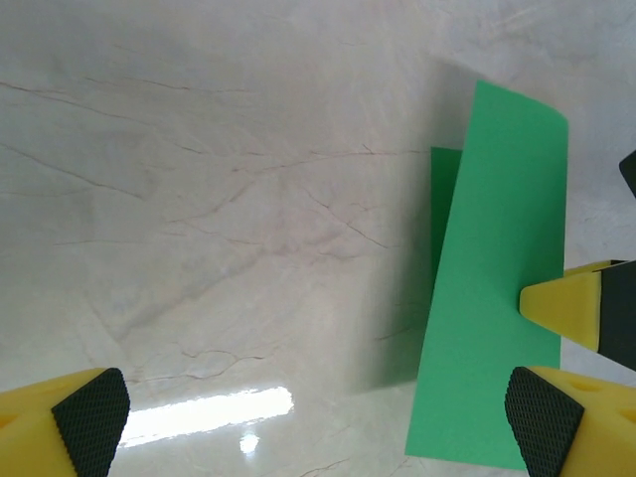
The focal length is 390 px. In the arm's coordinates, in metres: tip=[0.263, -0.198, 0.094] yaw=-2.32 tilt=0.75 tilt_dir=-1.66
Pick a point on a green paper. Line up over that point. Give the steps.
Green paper: at (444, 159)
Going straight down, the gripper lands at: (200, 325)
Offset right in the image ≈ 0.150 m
Offset up in the image ≈ 0.079 m
Image right, in the arm's axes = (cos(yaw), sin(yaw)) = (cos(-2.32), sin(-2.32)) = (-0.681, -0.732)
Image up, in the arm's axes = (-sin(yaw), cos(yaw)) = (0.732, -0.681)
Move = offset right * image right + offset up * image up = 0.150 * (-0.681, -0.732) + 0.079 * (0.732, -0.681) = (-0.044, -0.164) m
Target = tip + move = (0.263, -0.198) + (-0.044, -0.164) = (0.219, -0.362) m
Distance to move = sqrt((-0.044)^2 + (-0.164)^2) = 0.170 m
Already lined up (within 0.02 m)? 0.170 >= 0.02, so no
